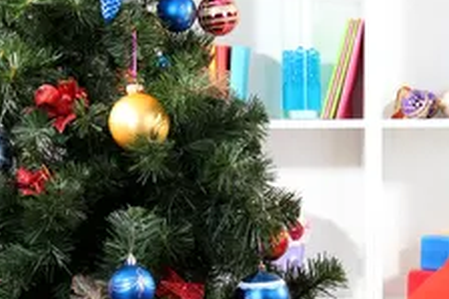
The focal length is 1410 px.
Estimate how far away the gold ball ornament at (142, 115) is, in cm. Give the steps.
Opposite edges: (133, 83), (133, 146)
Real size ≈ 9.1 cm
Size in pixels = 146 − 83 = 63 px
Depth = focal length × real size ÷ size in pixels = 1410 × 9.1 ÷ 63 = 203.7 cm
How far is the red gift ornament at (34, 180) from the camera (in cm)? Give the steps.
Opposite edges: (15, 178), (50, 178)
Real size ≈ 5.0 cm
Size in pixels = 50 − 15 = 35 px
Depth = focal length × real size ÷ size in pixels = 1410 × 5.0 ÷ 35 = 201.4 cm
